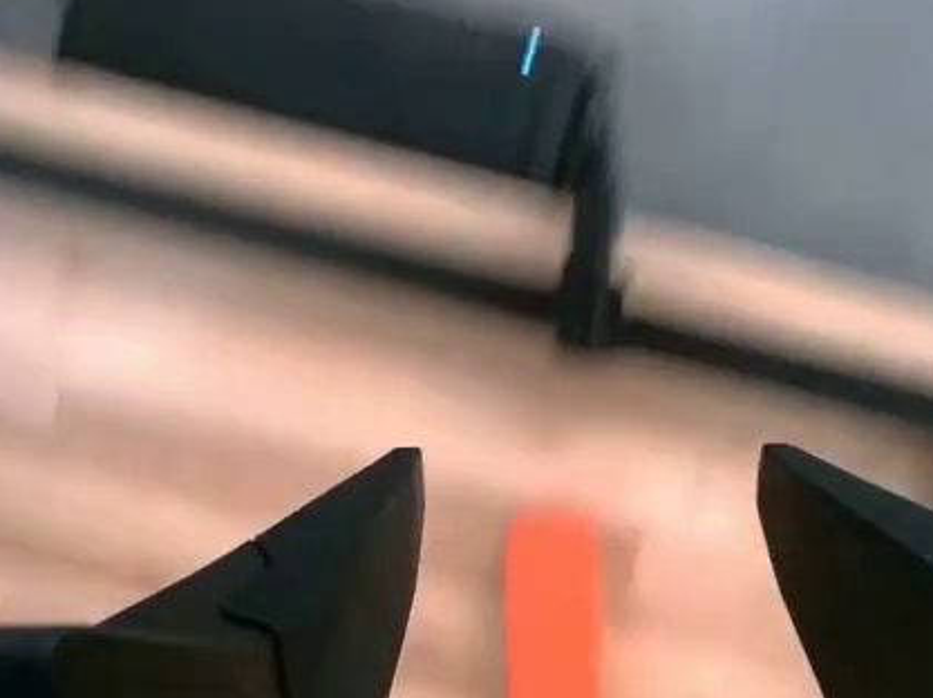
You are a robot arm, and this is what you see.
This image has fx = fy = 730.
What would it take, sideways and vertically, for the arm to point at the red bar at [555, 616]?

0.003 m to the left and 0.106 m down.

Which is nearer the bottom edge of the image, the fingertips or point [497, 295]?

The fingertips.

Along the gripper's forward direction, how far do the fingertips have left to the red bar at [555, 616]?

Around 0.093 m.

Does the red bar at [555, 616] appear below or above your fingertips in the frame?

Below.

